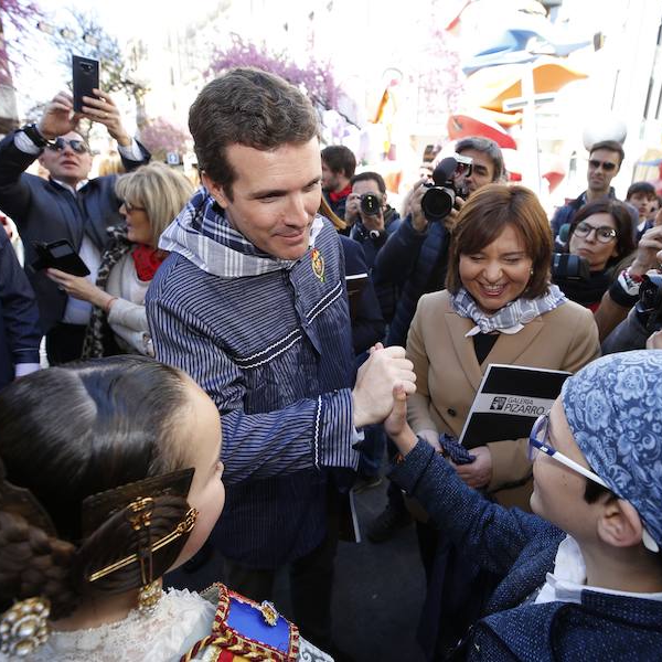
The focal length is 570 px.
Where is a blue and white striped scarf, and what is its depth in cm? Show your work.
Pixel: (219, 241)
Edge pixels: (168, 227), (296, 263)
Size in the image = sqrt((296 - 168)**2 + (263 - 227)**2) = 133 px
Real size ~ 23.2 cm
Depth = focal length * real size / size in the image = 570 * 23.2 / 133 = 99.4 cm
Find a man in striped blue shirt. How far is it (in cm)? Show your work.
Pixel: (269, 338)
Edge pixels: (238, 73), (309, 638)
Size in the image = sqrt((309 - 238)**2 + (638 - 73)**2) = 569 px
Real size ~ 98.0 cm
Depth = focal length * real size / size in the image = 570 * 98.0 / 569 = 98.2 cm
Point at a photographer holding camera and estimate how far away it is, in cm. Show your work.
Pixel: (426, 266)
Edge pixels: (366, 534), (459, 140)
Size in the image = sqrt((459 - 366)**2 + (534 - 140)**2) = 405 px
Real size ~ 133.0 cm
Depth = focal length * real size / size in the image = 570 * 133.0 / 405 = 187.2 cm
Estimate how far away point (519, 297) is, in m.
1.313
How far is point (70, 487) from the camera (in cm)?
56.5
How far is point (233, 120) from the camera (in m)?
0.916
